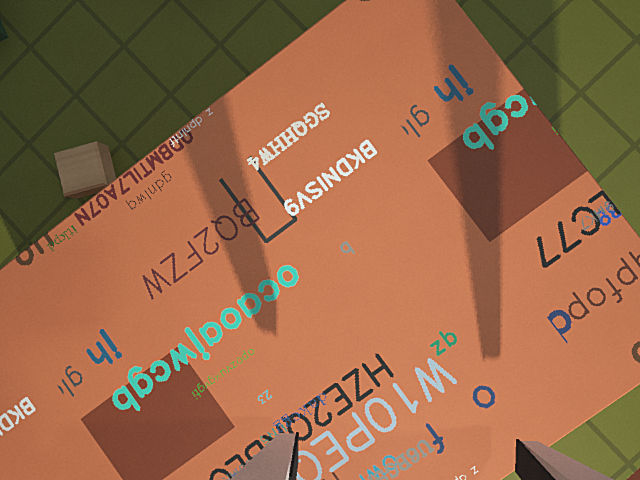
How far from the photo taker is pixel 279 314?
0.491 feet

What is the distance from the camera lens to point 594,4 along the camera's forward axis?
234 millimetres

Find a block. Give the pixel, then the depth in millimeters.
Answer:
(85, 169), 238 millimeters

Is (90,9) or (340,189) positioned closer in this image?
(340,189)

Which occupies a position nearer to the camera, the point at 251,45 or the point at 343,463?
the point at 343,463

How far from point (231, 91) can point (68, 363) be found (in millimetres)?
119

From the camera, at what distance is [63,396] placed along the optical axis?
15.5 cm

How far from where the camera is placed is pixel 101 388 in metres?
0.15

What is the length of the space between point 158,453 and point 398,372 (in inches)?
3.71

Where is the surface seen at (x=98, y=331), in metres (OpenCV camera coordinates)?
(-0.083, 0.034, 0.154)

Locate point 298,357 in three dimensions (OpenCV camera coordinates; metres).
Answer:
(-0.008, 0.043, 0.149)

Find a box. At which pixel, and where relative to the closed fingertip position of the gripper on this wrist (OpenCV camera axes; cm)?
(328, 277), offset (-2.4, -5.4, 1.9)

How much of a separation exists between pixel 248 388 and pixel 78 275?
77mm

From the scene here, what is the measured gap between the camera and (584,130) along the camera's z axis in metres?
0.23

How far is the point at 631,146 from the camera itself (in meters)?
0.23

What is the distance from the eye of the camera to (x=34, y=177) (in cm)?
25.5

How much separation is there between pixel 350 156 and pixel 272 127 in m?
0.03

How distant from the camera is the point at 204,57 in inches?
9.78
